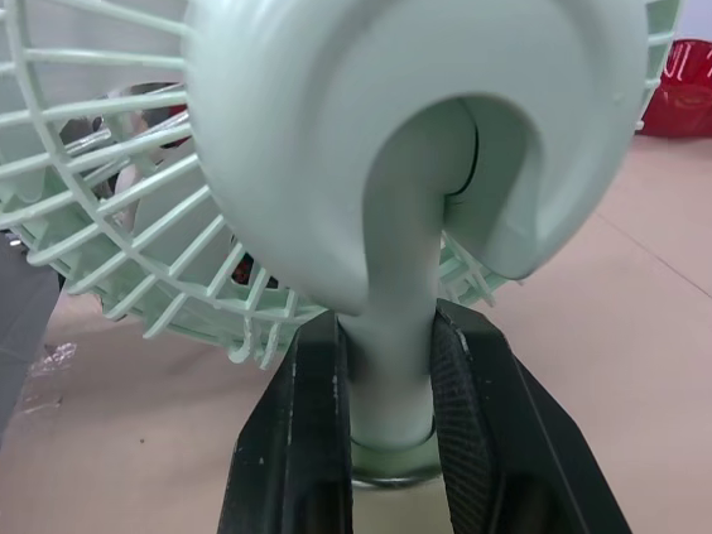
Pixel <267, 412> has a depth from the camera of 6.6 cm.
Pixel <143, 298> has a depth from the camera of 8.6 cm.
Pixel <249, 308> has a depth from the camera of 9.1 cm.
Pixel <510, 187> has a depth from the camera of 6.1 cm.
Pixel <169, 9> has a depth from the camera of 7.0 cm.
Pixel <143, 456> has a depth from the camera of 22.1 cm.
